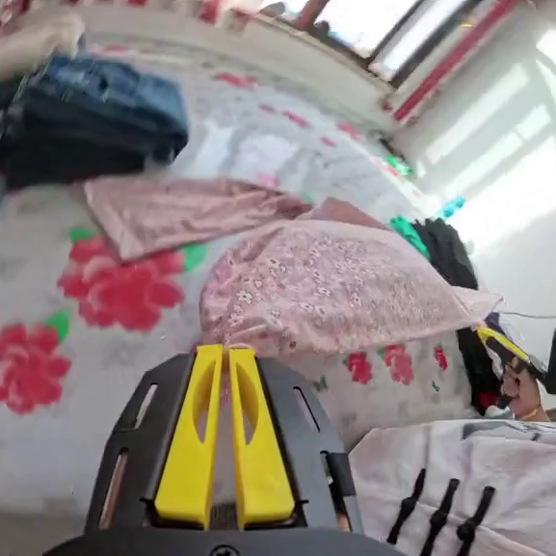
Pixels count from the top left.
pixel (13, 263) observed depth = 311 millimetres
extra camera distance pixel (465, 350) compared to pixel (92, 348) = 629 millimetres
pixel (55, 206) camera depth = 409 millimetres
